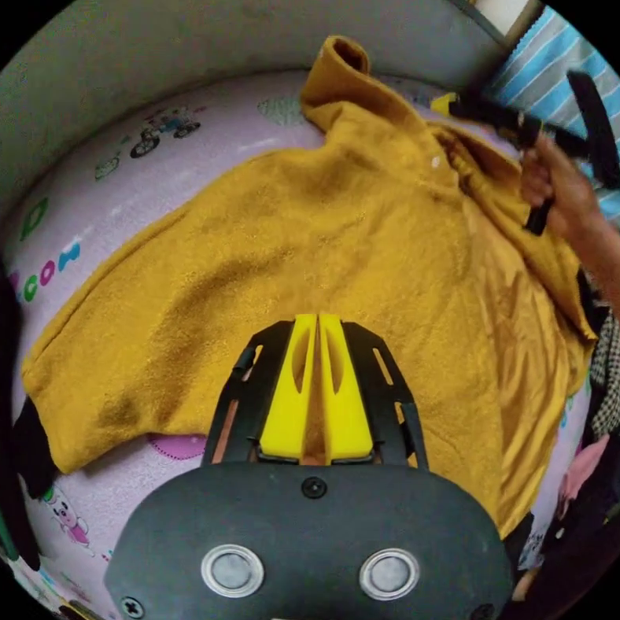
As for the spot at pixel (410,305) and the spot at pixel (230,343), the farther away is the spot at pixel (410,305).
The camera is separated from the spot at pixel (136,270) by 199 mm.
The scene depth at the spot at pixel (203,425) is 154 mm.
Of the spot at pixel (148,333) and the spot at pixel (430,405), the one farther from the camera is the spot at pixel (430,405).
Looking through the camera, the spot at pixel (427,404) is about 218 mm away.
